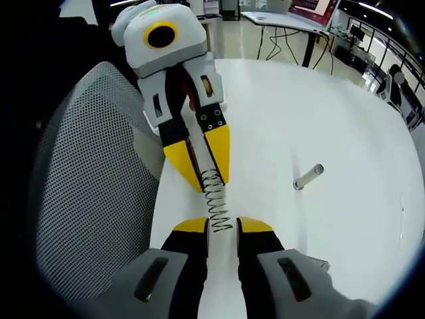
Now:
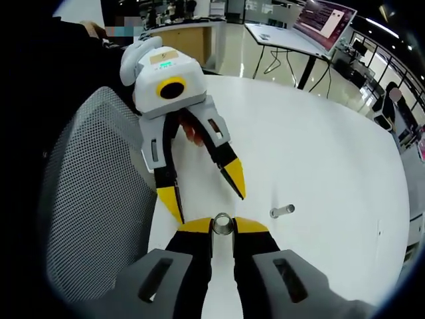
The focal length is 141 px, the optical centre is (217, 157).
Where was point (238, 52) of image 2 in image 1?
[237, 48]
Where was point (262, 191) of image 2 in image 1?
[281, 161]
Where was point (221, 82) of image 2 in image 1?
[223, 64]
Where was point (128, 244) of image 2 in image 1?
[130, 235]
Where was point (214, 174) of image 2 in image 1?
hidden
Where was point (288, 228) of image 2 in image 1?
[315, 201]
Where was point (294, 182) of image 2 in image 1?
[313, 150]
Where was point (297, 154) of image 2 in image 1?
[312, 123]
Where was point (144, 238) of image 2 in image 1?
[150, 229]
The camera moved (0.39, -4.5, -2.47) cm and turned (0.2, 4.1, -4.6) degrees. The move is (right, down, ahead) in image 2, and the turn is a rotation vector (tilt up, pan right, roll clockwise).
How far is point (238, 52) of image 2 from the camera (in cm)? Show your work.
Same point in image 1: (237, 48)
Lens distortion: too large to triangulate
Estimated depth ≈ 214.7 cm
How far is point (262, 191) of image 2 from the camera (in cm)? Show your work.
Same point in image 1: (281, 161)
Lens distortion: too large to triangulate
Estimated depth ≈ 22.5 cm
